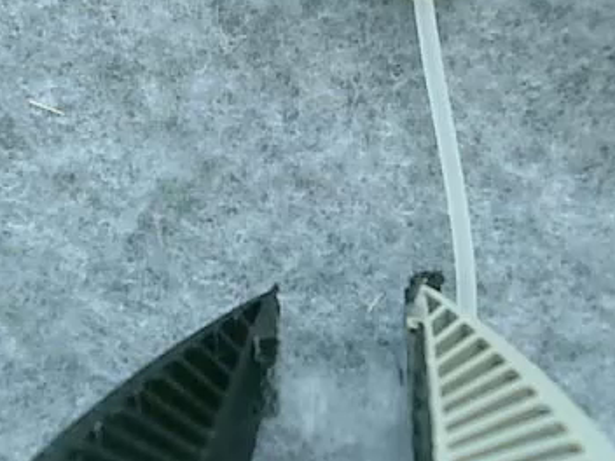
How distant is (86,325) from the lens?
0.14 meters

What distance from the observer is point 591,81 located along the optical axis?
12.7cm

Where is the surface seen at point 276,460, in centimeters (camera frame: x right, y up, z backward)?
(-0.5, -3.8, -13.1)

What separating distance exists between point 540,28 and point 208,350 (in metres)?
0.07

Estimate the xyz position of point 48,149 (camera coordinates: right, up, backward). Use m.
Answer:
(-0.046, 0.014, -0.138)

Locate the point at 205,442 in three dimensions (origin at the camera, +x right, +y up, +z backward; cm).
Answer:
(-1.3, -2.6, -9.8)

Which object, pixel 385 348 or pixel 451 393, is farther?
pixel 385 348

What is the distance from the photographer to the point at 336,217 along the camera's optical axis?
5.18 inches

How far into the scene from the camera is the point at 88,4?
13.8 cm

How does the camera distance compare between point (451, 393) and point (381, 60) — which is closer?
point (451, 393)

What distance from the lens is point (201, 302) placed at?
134 mm

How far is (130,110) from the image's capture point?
136 millimetres

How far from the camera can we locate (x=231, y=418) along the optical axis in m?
0.10

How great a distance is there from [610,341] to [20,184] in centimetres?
10.3

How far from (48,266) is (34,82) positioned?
0.03 m

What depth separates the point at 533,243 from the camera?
12.8 cm

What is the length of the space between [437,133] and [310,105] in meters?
0.02

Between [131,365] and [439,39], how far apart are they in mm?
76

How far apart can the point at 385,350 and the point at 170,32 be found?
0.07 m

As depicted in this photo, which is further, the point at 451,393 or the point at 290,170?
the point at 290,170

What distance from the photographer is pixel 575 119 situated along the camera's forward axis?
0.418 ft
